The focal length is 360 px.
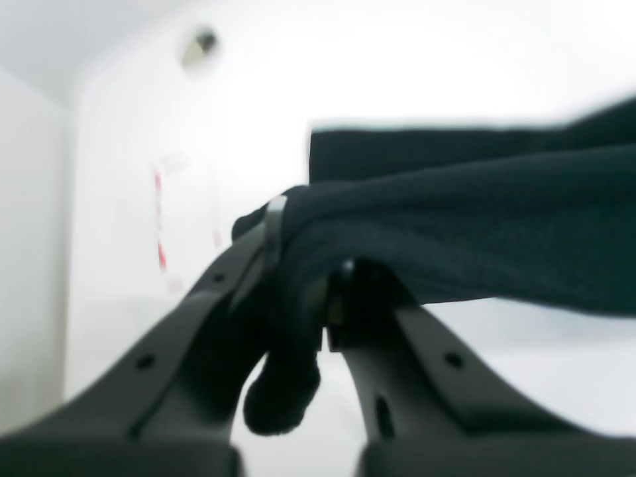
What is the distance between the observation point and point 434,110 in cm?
34.5

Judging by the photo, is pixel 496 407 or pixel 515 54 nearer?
pixel 496 407

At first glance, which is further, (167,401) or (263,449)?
(263,449)

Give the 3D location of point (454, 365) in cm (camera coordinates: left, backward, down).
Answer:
(-2.4, -6.5, 2.3)

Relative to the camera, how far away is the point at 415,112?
35.3 centimetres

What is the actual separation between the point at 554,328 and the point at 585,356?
0.086ft

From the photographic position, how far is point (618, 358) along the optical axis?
0.842ft

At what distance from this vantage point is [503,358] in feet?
0.92

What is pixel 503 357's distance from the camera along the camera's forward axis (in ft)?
0.92

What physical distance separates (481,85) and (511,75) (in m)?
0.02

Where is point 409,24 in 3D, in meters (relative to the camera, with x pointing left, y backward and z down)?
(-0.096, -0.388, -0.227)

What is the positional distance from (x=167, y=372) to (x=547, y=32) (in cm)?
40.5

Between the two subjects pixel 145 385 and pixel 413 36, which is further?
pixel 413 36

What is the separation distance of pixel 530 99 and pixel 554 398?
23.9cm

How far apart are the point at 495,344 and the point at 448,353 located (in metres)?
0.26

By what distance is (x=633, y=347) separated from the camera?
256 mm

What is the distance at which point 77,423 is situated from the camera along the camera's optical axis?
0.05 m

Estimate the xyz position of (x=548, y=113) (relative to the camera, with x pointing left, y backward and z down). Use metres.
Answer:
(-0.189, -0.304, -0.103)

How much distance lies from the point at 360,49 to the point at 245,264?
15.26 inches

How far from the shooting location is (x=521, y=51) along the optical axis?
12.93 inches

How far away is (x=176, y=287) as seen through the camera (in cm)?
41.1
